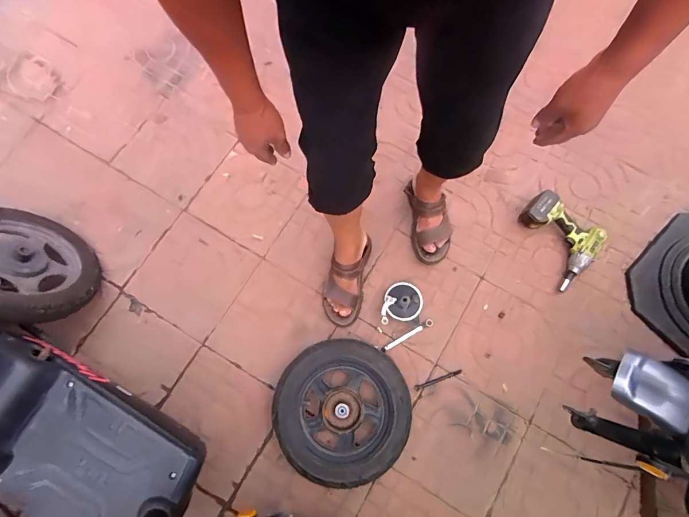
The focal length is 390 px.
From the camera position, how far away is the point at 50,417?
774 mm

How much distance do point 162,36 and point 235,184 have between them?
0.64m

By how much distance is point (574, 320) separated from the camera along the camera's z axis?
1.13 meters

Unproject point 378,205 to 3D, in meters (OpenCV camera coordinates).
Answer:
(0.108, -0.170, 1.251)

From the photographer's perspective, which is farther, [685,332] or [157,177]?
[157,177]

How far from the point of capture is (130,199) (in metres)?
1.21

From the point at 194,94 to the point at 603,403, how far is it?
155.8 cm

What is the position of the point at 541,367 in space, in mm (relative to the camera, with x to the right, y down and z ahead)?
(553, 305, 1095)

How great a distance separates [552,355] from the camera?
1.11 m

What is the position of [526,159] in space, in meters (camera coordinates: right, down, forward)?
(0.602, -0.327, 1.290)

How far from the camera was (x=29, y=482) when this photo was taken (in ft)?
2.44

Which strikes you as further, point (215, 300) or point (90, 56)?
point (90, 56)

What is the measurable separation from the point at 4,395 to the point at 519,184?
4.606ft

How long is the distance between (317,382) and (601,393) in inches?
30.44

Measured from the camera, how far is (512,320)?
113.3 centimetres

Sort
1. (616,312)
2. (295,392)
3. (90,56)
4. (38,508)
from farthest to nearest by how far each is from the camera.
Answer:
(90,56) > (616,312) > (295,392) > (38,508)

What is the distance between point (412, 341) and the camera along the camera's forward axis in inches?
43.50

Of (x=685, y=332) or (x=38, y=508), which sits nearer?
(x=38, y=508)

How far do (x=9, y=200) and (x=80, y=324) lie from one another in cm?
46.7

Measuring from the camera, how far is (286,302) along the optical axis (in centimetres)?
114.5

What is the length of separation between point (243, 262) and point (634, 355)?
960mm

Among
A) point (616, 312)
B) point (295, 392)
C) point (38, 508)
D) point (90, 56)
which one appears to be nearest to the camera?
point (38, 508)

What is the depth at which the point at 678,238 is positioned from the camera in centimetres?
116.1
